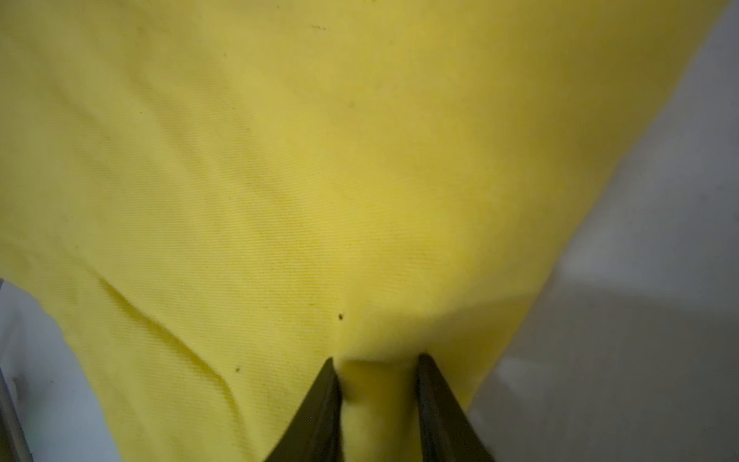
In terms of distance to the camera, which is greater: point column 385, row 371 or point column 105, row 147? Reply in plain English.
Between point column 385, row 371 and point column 105, row 147, the more distant from the lens is point column 105, row 147.
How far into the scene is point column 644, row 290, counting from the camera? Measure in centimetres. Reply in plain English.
The depth of point column 644, row 290 is 8.2 centimetres.
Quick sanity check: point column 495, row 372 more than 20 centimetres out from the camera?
No
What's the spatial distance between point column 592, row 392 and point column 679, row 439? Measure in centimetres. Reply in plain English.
The real-world distance between point column 592, row 392 and point column 679, row 439 is approximately 2.2 centimetres.
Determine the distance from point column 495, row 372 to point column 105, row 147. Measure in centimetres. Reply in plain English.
Going straight from point column 495, row 372 to point column 105, row 147 covers 21.9 centimetres.
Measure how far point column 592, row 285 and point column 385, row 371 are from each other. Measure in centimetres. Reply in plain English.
Going straight from point column 592, row 285 to point column 385, row 371 covers 7.7 centimetres.
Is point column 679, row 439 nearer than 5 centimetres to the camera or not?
No
